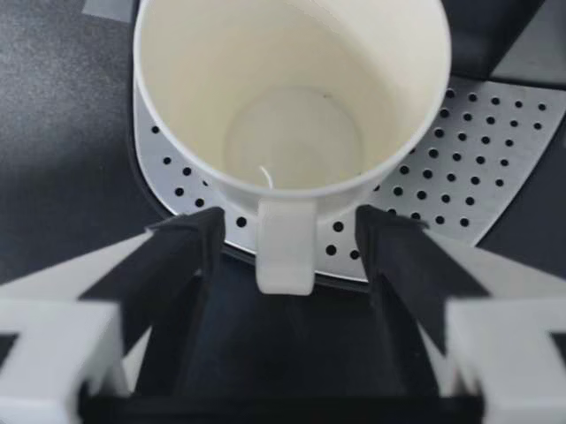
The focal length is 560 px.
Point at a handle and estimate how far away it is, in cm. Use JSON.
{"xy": [285, 247], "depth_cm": 14.3}
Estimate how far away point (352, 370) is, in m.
0.24
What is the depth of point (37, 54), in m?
0.27
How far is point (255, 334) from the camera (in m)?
0.24
